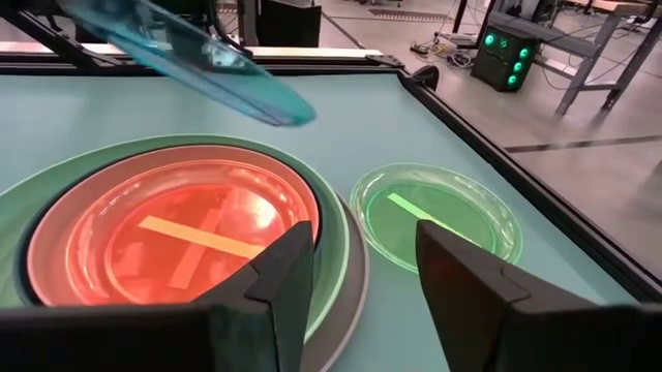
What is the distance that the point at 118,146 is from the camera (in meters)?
0.30

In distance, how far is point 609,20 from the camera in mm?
2440

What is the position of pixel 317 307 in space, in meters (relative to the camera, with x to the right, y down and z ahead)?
(-0.008, 0.068, 0.189)

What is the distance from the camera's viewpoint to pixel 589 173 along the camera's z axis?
2207mm

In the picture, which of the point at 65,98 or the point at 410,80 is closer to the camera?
the point at 65,98

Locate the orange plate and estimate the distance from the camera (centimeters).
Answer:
(191, 233), 24.7 centimeters

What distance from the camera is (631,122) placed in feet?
9.54

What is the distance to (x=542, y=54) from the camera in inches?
131.67

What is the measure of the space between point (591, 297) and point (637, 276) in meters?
0.05

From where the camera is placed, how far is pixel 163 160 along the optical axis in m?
0.29

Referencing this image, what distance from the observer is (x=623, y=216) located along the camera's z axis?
6.162 ft

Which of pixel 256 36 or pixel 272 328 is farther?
pixel 256 36

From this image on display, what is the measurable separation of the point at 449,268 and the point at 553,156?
8.899ft

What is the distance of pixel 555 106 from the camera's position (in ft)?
9.86

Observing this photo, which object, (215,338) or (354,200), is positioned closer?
(215,338)

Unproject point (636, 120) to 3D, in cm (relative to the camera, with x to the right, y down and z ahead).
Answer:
(270.7, -59.5, 295.6)

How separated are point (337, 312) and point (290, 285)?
0.498ft

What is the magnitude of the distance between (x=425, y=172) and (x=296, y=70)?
0.31m
